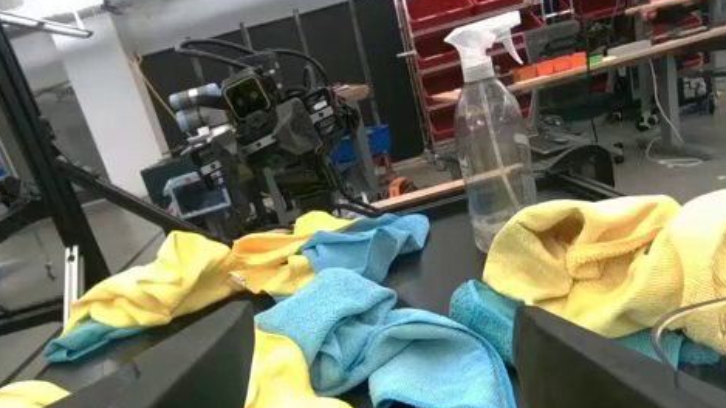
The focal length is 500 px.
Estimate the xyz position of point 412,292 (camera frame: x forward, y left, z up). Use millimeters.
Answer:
(552, -54, -98)

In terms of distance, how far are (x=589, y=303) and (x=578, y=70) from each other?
2.960m

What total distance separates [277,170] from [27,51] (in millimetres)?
4881

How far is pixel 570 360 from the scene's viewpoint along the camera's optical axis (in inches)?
3.33

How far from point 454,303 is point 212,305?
0.343 m

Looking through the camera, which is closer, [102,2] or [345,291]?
[345,291]

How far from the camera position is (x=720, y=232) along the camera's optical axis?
1.096 ft

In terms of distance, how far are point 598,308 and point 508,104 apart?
0.883ft

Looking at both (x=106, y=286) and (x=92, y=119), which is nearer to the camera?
(x=106, y=286)

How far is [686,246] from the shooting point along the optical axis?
331 millimetres

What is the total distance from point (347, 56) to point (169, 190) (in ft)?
7.864

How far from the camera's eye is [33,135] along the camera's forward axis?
2.258 feet

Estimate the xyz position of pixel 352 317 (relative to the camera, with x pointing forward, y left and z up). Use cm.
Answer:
(43.3, 1.0, -9.9)

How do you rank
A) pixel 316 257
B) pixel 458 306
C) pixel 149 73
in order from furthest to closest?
pixel 149 73
pixel 316 257
pixel 458 306

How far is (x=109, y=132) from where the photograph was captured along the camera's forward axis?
4.569 metres

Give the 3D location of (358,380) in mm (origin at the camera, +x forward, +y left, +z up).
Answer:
(397, 4, -143)

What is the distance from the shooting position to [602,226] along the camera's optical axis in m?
0.350

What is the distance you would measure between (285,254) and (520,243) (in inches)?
12.96

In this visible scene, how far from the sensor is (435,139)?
4341mm

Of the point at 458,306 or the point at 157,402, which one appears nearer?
the point at 157,402

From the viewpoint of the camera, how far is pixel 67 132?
4508 mm

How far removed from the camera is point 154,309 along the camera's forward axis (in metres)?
0.593

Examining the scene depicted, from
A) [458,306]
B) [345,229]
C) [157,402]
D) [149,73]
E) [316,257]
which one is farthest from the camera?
[149,73]
